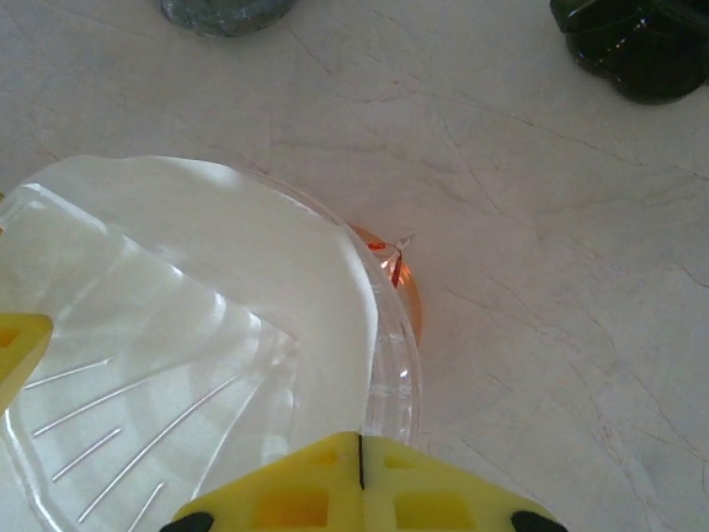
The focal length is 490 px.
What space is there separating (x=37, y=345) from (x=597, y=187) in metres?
0.255

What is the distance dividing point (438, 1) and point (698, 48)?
0.430 feet

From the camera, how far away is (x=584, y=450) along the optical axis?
0.828 feet

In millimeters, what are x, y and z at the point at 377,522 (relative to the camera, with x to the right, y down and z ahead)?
(3, 33, 60)

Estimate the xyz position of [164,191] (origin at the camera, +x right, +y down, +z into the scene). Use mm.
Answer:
(-45, -18, 115)

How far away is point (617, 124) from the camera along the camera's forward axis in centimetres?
25.4

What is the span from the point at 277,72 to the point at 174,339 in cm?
18.8

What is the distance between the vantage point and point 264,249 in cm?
13.4

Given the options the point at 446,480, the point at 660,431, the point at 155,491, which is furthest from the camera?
the point at 660,431

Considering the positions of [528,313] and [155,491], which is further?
[528,313]

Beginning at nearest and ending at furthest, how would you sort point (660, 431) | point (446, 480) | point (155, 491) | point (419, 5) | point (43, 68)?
point (446, 480) → point (155, 491) → point (660, 431) → point (419, 5) → point (43, 68)

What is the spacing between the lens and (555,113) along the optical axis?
10.19 inches

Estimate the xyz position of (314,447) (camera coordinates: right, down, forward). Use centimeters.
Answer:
(-0.7, 3.1, 8.3)

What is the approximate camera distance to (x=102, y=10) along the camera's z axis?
0.970 ft

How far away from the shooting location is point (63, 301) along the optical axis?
126 mm

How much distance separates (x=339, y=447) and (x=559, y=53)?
254mm

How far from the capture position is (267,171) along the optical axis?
11.00 inches

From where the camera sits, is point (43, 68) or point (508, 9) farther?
point (43, 68)

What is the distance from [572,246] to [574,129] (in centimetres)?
6.2

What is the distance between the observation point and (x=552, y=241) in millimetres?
257

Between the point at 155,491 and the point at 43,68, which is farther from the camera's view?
the point at 43,68

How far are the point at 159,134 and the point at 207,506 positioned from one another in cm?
26.8

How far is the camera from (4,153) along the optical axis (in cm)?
30.3
